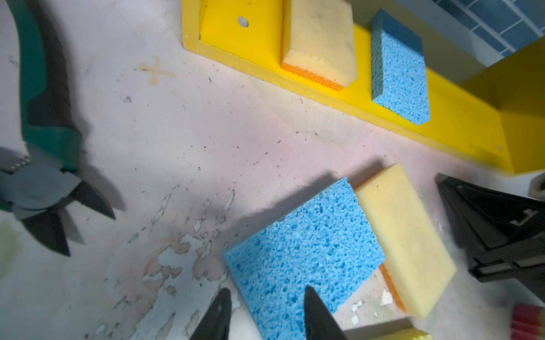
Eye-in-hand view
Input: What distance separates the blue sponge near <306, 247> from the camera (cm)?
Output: about 14.0 centimetres
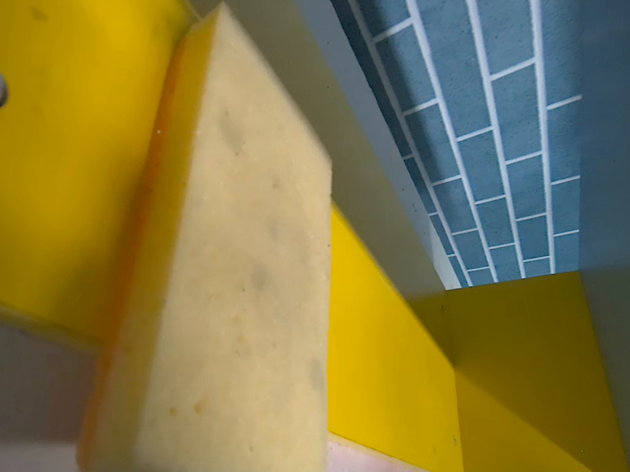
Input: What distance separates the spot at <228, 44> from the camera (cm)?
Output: about 10.9 centimetres
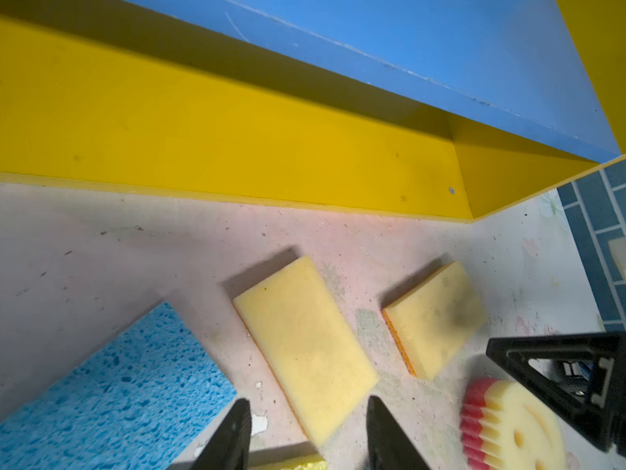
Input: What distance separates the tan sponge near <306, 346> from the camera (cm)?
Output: about 19.5 centimetres
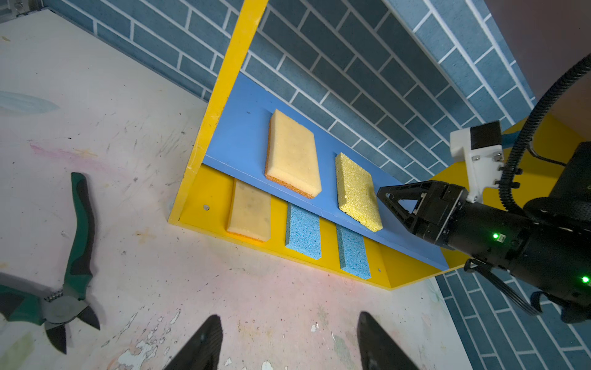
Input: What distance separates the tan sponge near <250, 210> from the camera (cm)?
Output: about 34.6 centimetres
